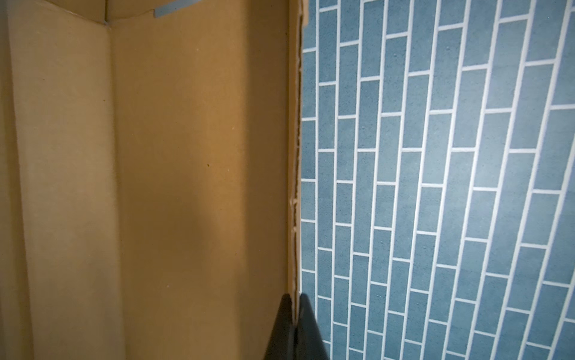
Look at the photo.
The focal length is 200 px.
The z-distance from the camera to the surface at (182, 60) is 12.5 cm.
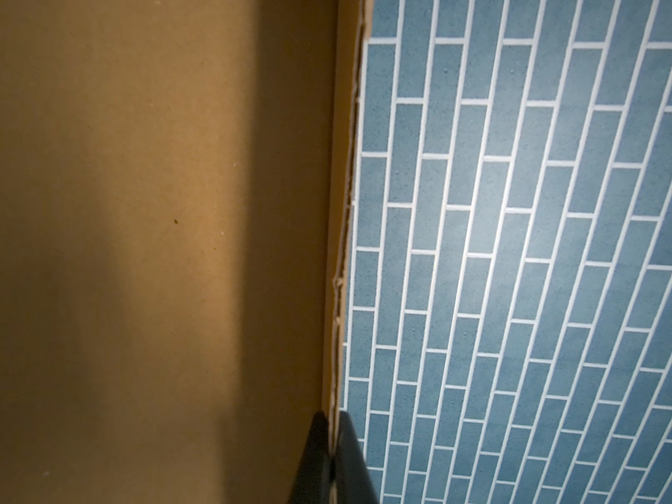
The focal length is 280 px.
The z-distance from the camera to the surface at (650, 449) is 48.1 cm.
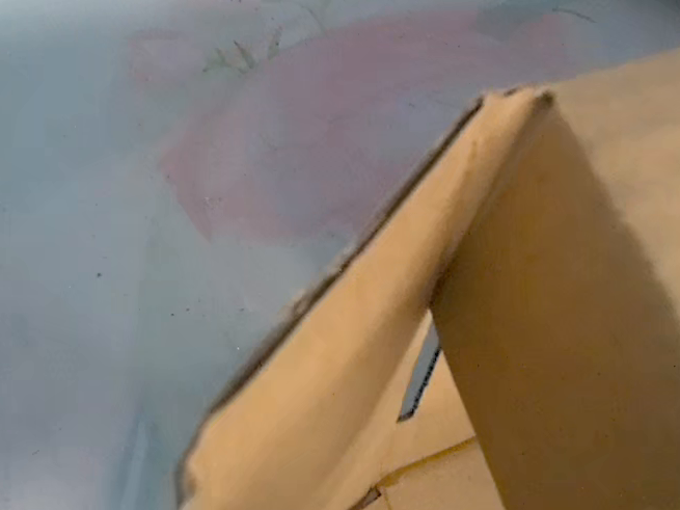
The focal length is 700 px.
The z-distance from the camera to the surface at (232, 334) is 22.4 cm.
